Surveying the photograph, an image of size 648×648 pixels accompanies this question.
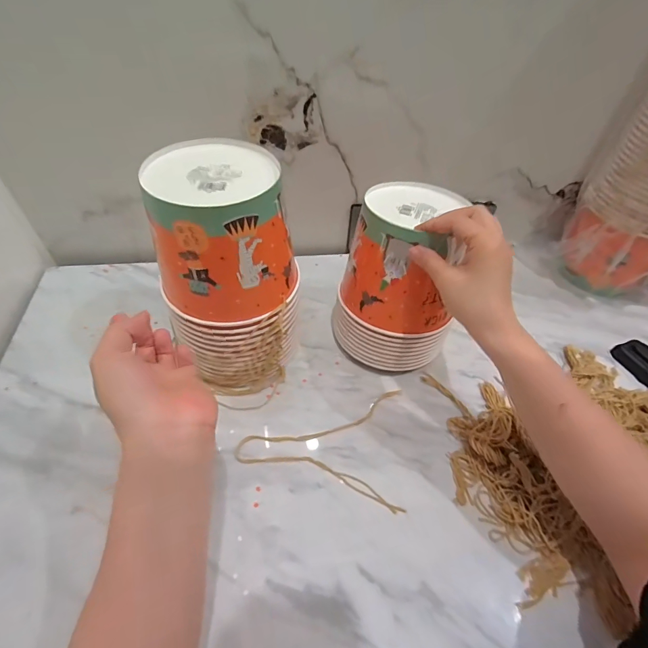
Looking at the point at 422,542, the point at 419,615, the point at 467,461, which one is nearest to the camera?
the point at 419,615

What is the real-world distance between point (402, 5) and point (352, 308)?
1.188 ft

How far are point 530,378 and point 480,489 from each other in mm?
171

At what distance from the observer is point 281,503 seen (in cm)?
41.2

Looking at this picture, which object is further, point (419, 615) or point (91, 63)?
point (91, 63)

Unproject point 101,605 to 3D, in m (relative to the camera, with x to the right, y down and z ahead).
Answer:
(-0.140, 0.179, 0.241)

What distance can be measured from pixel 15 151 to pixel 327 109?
45.5cm

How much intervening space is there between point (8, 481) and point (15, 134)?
0.485 m

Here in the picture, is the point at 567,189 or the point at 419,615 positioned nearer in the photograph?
the point at 419,615

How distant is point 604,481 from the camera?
0.316m

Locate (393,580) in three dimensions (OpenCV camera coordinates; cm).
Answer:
(7.0, 25.4, 36.8)

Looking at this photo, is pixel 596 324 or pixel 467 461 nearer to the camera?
pixel 467 461

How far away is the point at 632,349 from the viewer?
0.548 meters

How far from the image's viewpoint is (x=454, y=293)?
34.5cm

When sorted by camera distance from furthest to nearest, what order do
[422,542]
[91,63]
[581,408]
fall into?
[91,63], [422,542], [581,408]

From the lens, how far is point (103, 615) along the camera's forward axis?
0.239m

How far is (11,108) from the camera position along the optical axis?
57.4cm

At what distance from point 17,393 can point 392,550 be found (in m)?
0.487

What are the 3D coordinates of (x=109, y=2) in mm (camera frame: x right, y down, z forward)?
(-356, -535, 656)

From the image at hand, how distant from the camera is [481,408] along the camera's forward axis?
49.3cm

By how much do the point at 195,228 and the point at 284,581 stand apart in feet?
1.129

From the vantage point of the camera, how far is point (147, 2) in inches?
26.87

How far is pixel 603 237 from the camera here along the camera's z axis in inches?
21.72
